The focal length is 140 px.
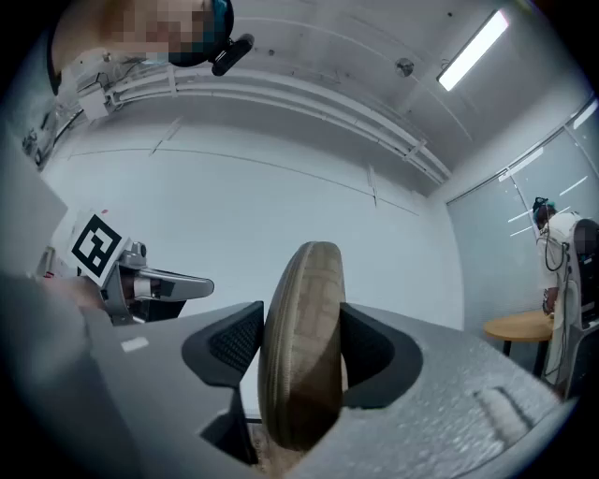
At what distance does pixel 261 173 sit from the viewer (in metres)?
1.130

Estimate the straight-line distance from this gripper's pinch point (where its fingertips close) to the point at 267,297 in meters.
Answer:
0.858

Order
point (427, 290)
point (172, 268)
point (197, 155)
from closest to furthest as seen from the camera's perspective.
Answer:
point (172, 268), point (197, 155), point (427, 290)

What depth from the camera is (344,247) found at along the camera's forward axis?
1125 mm

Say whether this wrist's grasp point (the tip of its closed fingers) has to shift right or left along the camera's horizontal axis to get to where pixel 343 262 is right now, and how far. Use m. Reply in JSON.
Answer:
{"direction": "right", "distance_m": 0.360}

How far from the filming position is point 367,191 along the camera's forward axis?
141.6cm

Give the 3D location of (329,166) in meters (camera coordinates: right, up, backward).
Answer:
(0.327, 0.757, -1.405)

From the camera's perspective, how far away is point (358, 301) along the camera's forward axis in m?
1.004

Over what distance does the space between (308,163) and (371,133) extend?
2.575 ft

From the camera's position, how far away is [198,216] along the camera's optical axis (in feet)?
2.925

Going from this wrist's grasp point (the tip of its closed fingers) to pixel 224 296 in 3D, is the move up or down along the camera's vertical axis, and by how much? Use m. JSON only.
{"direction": "down", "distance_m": 0.325}

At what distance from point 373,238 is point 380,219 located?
10.26 inches

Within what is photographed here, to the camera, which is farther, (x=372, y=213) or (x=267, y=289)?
(x=372, y=213)

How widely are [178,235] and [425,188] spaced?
10.752 ft

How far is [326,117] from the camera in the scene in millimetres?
1160

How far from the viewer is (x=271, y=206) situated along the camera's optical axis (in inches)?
42.01

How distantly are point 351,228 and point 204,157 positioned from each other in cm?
146.8

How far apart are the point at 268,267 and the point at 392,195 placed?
1.671 meters

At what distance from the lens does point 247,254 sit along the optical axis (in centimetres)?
91.6

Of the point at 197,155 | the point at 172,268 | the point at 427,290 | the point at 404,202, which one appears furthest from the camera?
the point at 404,202

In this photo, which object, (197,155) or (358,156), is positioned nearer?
(197,155)

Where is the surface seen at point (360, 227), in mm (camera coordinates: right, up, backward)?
(564, 81, -1235)

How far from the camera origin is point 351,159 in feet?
5.188

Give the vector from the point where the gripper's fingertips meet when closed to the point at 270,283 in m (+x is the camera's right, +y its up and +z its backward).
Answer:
(-0.181, -0.255, -0.794)

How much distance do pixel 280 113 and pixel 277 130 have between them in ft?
1.439

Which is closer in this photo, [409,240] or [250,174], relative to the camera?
[250,174]

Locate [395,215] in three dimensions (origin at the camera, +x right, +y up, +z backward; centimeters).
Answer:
(110.5, 24.2, -143.7)
